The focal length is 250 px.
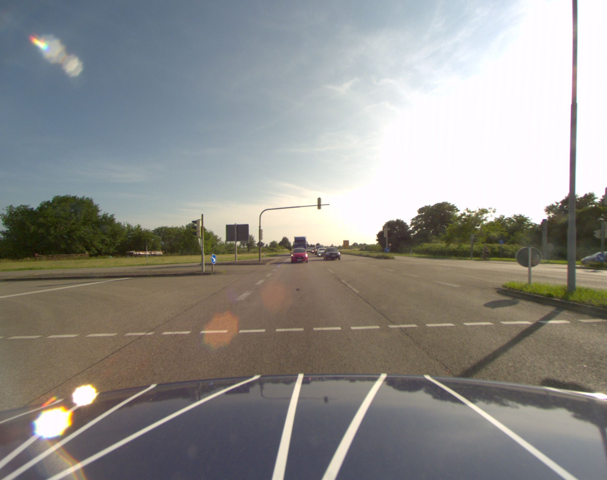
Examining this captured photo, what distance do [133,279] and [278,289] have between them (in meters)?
10.5

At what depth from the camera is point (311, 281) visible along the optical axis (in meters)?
11.6

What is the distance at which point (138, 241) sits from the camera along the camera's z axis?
230 feet

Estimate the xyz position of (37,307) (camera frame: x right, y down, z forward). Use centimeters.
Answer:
(-844, 214, 762)

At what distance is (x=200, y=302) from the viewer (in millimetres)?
7661

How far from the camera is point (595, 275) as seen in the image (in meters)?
13.1

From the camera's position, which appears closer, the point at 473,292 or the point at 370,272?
the point at 473,292

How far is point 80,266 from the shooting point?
86.5ft

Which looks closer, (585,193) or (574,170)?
(574,170)

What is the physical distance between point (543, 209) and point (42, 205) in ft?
381

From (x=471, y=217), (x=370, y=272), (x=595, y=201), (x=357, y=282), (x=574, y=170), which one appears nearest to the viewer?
(x=574, y=170)

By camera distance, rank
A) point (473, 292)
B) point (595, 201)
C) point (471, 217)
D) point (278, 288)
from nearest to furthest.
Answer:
1. point (473, 292)
2. point (278, 288)
3. point (471, 217)
4. point (595, 201)

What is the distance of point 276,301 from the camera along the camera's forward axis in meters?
7.59

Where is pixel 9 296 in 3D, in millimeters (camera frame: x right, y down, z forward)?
(-12022, 2315, 9846)

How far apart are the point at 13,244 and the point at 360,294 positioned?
74.6 metres

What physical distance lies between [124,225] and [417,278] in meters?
90.5

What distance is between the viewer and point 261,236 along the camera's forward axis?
2508 centimetres

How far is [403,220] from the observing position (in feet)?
260

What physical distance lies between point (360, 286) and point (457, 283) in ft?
12.5

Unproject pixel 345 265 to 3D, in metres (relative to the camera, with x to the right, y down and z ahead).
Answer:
(3.49, 2.15, 20.13)

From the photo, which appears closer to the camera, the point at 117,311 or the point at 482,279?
the point at 117,311

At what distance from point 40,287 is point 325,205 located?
20.6 metres

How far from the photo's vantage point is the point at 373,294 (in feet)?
26.8
